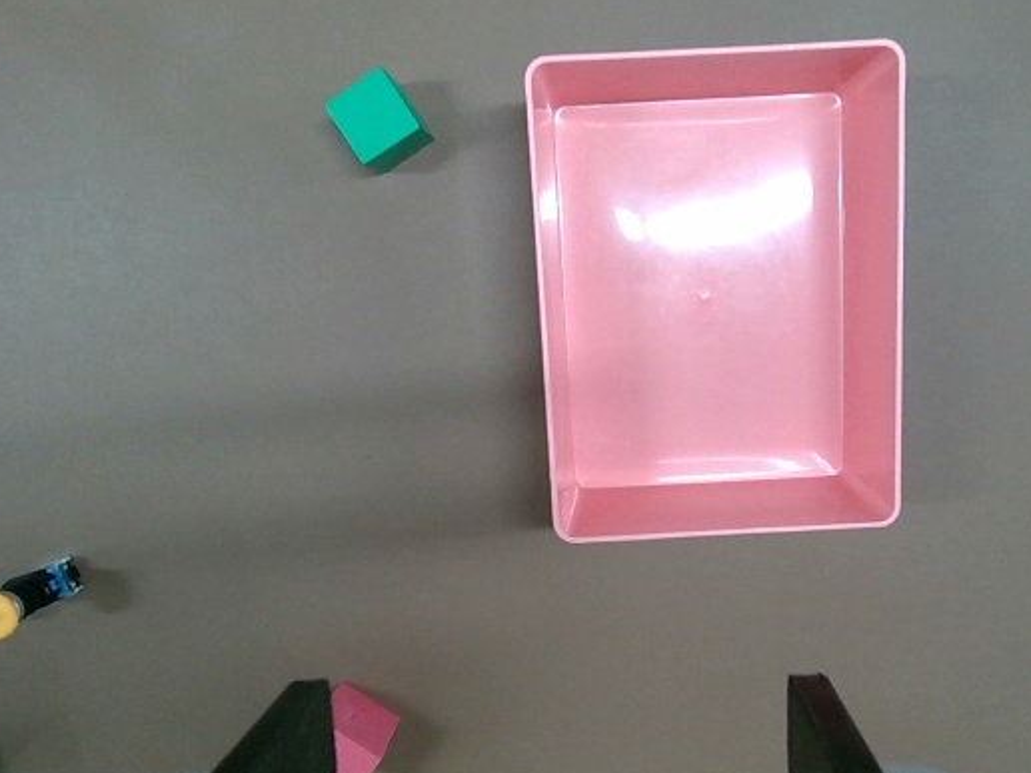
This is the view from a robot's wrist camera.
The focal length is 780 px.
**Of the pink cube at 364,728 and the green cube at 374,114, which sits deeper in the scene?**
pink cube

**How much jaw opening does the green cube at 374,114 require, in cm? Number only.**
5.2

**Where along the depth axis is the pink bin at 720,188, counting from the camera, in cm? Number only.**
59.3

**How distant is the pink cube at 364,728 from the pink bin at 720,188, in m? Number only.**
0.518

